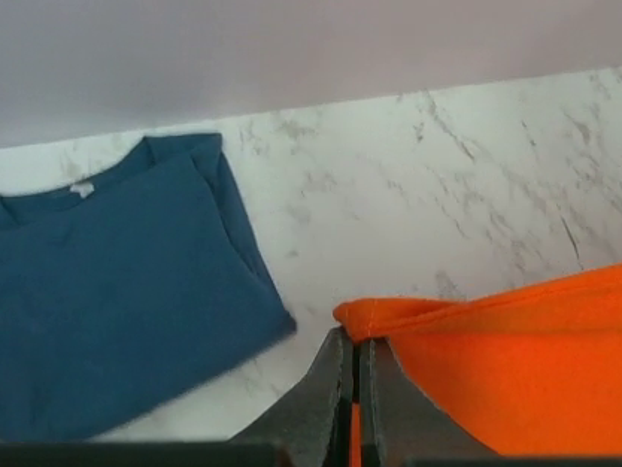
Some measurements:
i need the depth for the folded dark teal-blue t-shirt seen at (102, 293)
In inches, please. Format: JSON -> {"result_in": 21.1}
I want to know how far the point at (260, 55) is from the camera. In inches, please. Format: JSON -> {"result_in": 22.7}
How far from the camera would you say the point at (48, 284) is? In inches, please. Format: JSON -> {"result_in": 21.0}
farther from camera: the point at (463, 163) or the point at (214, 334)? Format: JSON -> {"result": "point at (463, 163)"}
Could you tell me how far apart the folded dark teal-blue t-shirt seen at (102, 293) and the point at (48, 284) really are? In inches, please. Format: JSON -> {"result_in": 1.8}
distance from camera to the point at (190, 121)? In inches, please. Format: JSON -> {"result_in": 25.5}
